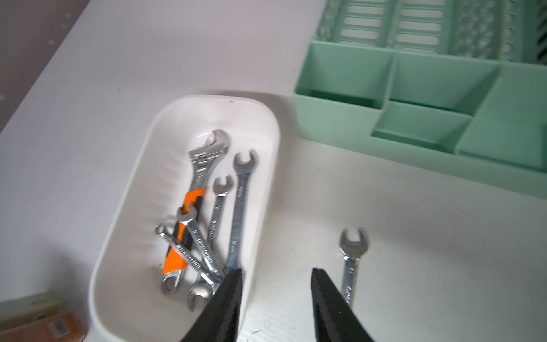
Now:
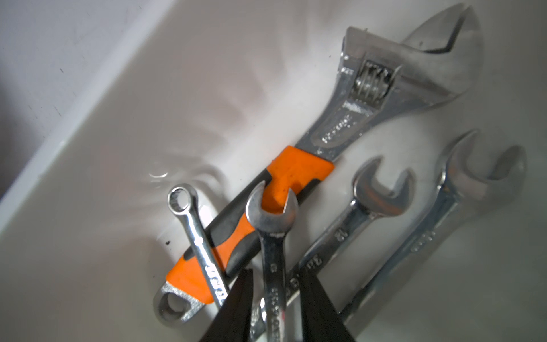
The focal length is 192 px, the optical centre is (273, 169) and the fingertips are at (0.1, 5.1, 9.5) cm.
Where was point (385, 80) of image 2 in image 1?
[204, 158]
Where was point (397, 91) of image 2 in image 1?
[209, 159]
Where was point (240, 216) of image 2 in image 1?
[179, 223]
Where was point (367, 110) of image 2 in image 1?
[204, 168]
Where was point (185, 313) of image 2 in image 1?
[175, 284]
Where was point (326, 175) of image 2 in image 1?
[203, 194]
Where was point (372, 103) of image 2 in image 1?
[205, 165]
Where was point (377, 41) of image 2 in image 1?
[197, 150]
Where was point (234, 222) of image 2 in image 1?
[179, 226]
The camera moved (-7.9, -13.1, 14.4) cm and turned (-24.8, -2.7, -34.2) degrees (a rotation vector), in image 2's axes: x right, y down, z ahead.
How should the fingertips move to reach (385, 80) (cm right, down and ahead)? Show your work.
Match in image 1: (204, 158)
Lens distortion: small
Without the rotation = (204, 158) rotated by (24.8, 2.7, 34.2) degrees = (250, 30)
Disparity in x = 250 - 385 = -135 px
Pixels from centre = 250 - 273 = -23 px
Depth = (focal length * move right - pixels from centre * move ahead) / disparity = (192 * (-7.9) - (-23) * 14.4) / (-135) = (-1516.8 - (-331.2)) / (-135) = -1185.6 / (-135) = 8.8 cm
Right of the camera: about 5.2 cm
Down from the camera: about -3.8 cm
From the fingertips = (right, down, depth) - fingertips = (5.2, -3.8, 8.8) - (0.1, 5.1, 9.5) = (5.1, -8.9, -0.7) cm
If I closed now, would that point be between the fingertips? no
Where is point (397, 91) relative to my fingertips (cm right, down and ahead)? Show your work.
Match in image 1: (209, 159)
Lens distortion: small
Without the rotation = (209, 159) rotated by (24.8, 2.7, 34.2) degrees = (255, 34)
Disparity in x = 255 - 397 = -142 px
Pixels from centre = 255 - 273 = -18 px
Depth = (focal length * move right - pixels from centre * move ahead) / disparity = (192 * (-7.9) - (-18) * 14.4) / (-142) = (-1516.8 - (-259.2)) / (-142) = -1257.6 / (-142) = 8.9 cm
Right of the camera: about 5.8 cm
Down from the camera: about -3.4 cm
From the fingertips = (right, down, depth) - fingertips = (5.8, -3.4, 8.9) - (0.1, 5.1, 9.5) = (5.7, -8.5, -0.6) cm
If I closed now, would that point be between the fingertips? no
